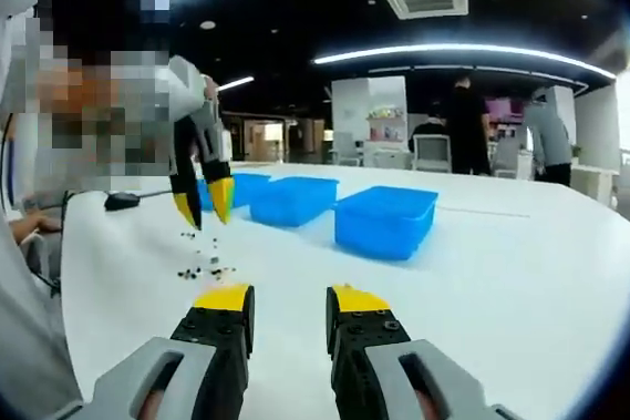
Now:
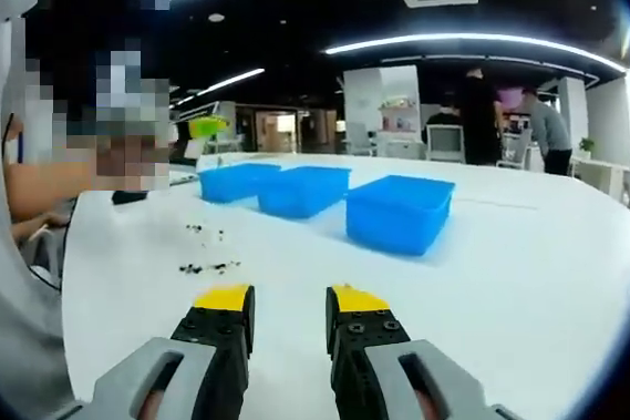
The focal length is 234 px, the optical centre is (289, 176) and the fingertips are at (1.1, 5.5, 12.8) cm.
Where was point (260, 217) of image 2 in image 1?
[252, 226]
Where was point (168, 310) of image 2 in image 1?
[165, 317]
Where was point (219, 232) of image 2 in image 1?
[213, 240]
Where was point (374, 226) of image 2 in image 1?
[362, 235]
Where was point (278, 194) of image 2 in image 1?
[269, 204]
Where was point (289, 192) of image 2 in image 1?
[279, 202]
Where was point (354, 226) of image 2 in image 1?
[343, 235]
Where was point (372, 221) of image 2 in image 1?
[360, 230]
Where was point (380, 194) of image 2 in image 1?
[367, 204]
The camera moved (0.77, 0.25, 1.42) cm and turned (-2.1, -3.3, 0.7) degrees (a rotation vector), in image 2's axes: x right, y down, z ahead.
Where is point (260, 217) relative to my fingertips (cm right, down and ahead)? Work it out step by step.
Match in image 1: (252, 226)
Lens distortion: small
Without the rotation = (252, 226) rotated by (2.1, 3.3, -0.7) degrees = (266, 217)
Shift in x = 266 - 260 = 6 px, too small to triangulate
Depth by eye ≈ 36.6 cm
Right of the camera ≈ -4.6 cm
Down from the camera ≈ 6.6 cm
From the fingertips = (right, down, depth) - fingertips = (-4.6, 6.6, 36.6) - (1.1, 5.5, 12.8) = (-5.7, 1.1, 23.8) cm
Would the fingertips close on that exact spot? no
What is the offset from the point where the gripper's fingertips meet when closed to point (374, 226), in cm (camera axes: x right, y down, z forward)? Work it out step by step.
Match in image 1: (362, 235)
Lens distortion: small
Without the rotation = (362, 235) rotated by (2.1, 3.3, -0.7) degrees = (377, 226)
Shift in x = 377 - 374 = 3 px, too small to triangulate
Depth by eye ≈ 25.1 cm
Right of the camera ≈ 9.8 cm
Down from the camera ≈ 5.7 cm
From the fingertips = (right, down, depth) - fingertips = (9.8, 5.7, 25.1) - (1.1, 5.5, 12.8) = (8.7, 0.2, 12.3) cm
Would the fingertips close on that exact spot? no
